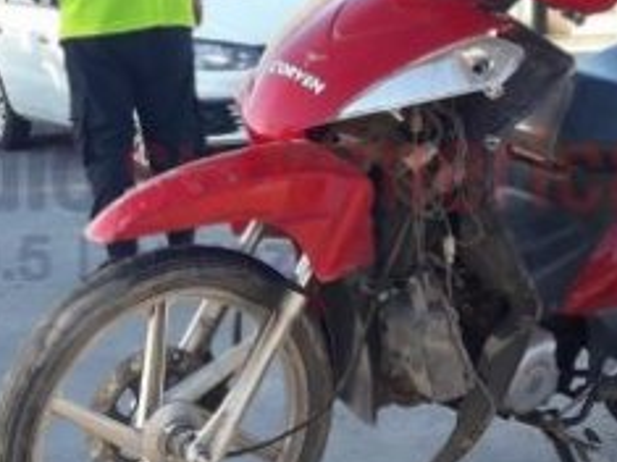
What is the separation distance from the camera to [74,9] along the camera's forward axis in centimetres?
556

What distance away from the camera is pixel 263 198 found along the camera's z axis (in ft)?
10.5

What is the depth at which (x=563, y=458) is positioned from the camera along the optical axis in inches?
151

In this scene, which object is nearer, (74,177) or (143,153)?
(143,153)

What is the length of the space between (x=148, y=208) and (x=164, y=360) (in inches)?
14.9

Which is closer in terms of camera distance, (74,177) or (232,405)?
(232,405)

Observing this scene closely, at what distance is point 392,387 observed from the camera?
3547mm

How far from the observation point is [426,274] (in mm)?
3465

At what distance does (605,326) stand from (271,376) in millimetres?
830

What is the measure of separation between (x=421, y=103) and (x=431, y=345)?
513 millimetres

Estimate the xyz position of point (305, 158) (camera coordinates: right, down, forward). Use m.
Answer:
(-0.01, -0.15, 3.26)

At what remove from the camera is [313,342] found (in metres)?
3.44

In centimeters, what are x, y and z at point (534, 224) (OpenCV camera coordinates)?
(51, -2, 369)

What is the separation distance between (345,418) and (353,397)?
116 cm

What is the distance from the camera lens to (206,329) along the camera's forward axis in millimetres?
3418

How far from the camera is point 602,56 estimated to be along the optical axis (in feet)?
13.6

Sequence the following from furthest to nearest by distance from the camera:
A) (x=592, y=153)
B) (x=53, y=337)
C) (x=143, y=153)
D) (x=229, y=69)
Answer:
(x=229, y=69) → (x=143, y=153) → (x=592, y=153) → (x=53, y=337)

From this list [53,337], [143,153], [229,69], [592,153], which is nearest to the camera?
[53,337]

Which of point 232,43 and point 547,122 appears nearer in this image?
point 547,122

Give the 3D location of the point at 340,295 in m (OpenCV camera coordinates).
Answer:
(0.07, 0.14, 3.47)

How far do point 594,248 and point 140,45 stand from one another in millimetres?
2317

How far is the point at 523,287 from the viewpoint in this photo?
3.55 meters

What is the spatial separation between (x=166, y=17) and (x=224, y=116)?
3.61m
